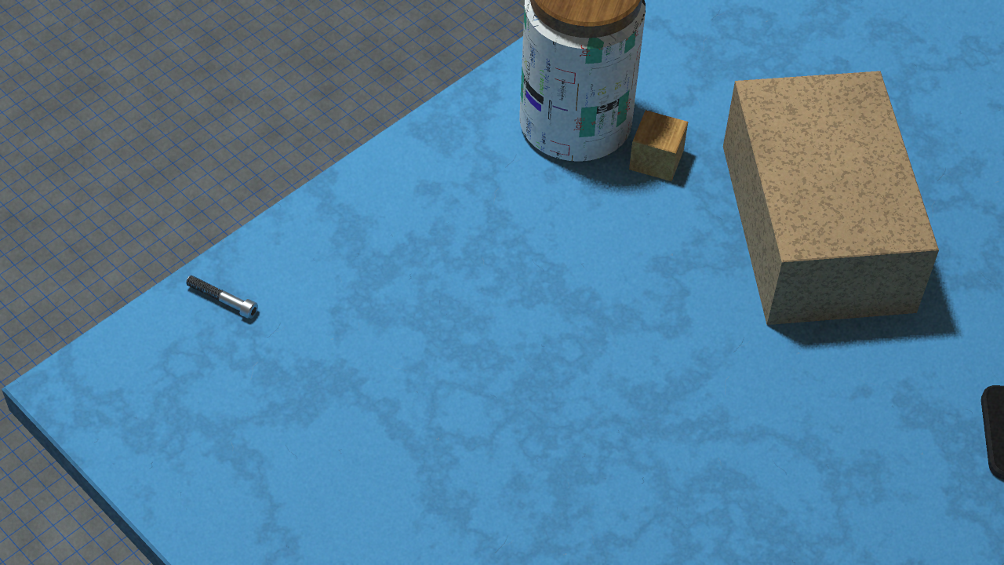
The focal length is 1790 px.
How much distance separates the camera from the cube seen at [658, 145] (feet)? A rough figure will do. Format: JSON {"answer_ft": 4}
Give me the depth of the bolt seen at [224, 297]. In feet, please. A rough figure will do. Format: JSON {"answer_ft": 4}
Quick one: depth of the box seen at [827, 198] (feet)? A rough figure will do. Format: JSON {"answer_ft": 4}
Estimate the true distance between the cube seen at [658, 145] and the bolt seen at [224, 297]. In feet, please. A rough figure will do. Format: JSON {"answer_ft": 1}
Quick one: depth of point [630, 111] (feet)? A rough figure will do. Format: JSON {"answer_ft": 4}
is point [141, 523] closer than 2 feet to the camera
Format: JSON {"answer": false}
